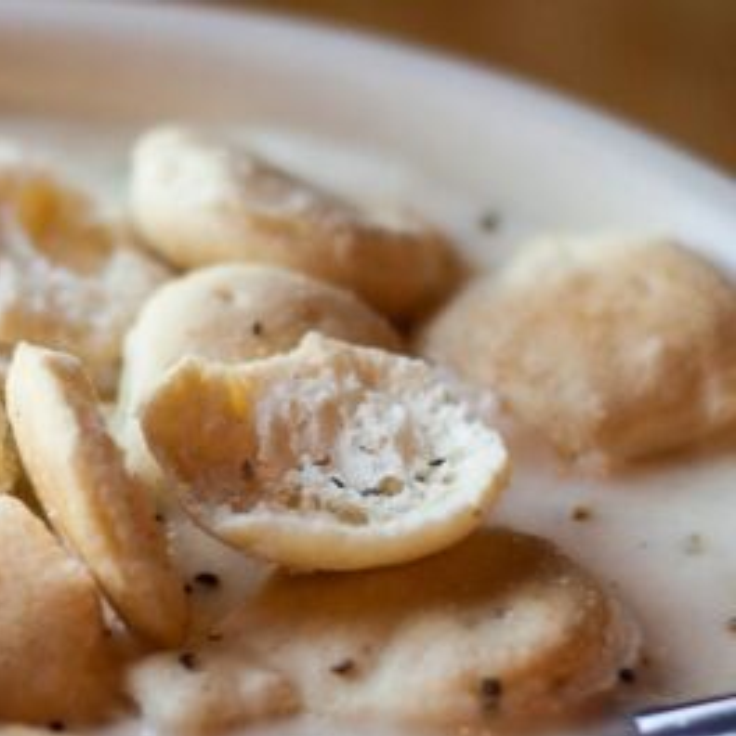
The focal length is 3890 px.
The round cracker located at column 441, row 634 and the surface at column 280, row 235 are 39 mm apart.
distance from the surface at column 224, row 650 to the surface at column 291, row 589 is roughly 6 mm
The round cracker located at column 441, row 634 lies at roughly 216 mm from the camera.
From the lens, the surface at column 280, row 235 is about 245 mm away.
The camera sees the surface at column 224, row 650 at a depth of 217 mm.
